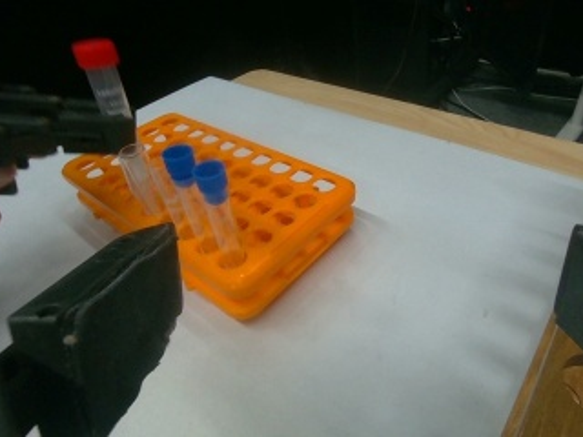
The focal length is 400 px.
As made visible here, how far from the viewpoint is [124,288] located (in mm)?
70

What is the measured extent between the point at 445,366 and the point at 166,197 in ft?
0.667

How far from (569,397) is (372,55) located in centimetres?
156.3

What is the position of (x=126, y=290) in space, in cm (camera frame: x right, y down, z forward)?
(-2.8, 1.2, 7.1)

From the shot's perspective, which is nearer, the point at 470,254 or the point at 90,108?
the point at 90,108

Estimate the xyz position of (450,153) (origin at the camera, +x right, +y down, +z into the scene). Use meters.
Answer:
(0.159, -0.064, 0.380)

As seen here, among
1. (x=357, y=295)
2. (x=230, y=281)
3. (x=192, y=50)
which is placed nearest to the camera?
(x=230, y=281)

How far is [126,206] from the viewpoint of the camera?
308mm

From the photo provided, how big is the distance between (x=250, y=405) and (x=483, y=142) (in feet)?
1.186

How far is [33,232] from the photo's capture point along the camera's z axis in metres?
0.382

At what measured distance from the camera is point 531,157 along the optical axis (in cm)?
38.8

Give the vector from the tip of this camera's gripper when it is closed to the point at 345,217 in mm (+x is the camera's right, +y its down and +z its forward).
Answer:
(22, -7, 188)

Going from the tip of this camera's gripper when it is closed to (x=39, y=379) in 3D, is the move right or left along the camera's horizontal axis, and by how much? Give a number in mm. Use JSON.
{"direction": "left", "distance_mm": 56}

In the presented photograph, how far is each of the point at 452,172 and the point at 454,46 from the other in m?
1.643

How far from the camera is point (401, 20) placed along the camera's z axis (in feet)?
4.582

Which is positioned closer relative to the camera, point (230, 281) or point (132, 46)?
point (230, 281)

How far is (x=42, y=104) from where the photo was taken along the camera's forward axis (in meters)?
0.254

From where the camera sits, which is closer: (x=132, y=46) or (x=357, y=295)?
(x=357, y=295)

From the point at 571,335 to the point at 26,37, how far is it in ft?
3.756

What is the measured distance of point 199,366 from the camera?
0.819 ft

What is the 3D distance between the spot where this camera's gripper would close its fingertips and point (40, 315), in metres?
0.076

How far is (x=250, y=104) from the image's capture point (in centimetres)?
52.9

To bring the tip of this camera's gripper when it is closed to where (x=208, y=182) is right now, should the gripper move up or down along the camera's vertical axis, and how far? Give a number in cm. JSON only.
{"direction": "up", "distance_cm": 2.4}

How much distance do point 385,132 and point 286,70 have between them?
4.206 feet

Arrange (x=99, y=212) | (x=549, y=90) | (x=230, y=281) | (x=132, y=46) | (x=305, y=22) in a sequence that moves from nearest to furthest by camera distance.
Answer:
(x=230, y=281) → (x=99, y=212) → (x=132, y=46) → (x=305, y=22) → (x=549, y=90)

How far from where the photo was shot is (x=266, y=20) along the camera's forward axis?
151.6cm

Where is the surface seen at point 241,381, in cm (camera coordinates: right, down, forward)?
(-2.9, 9.6, 23.7)
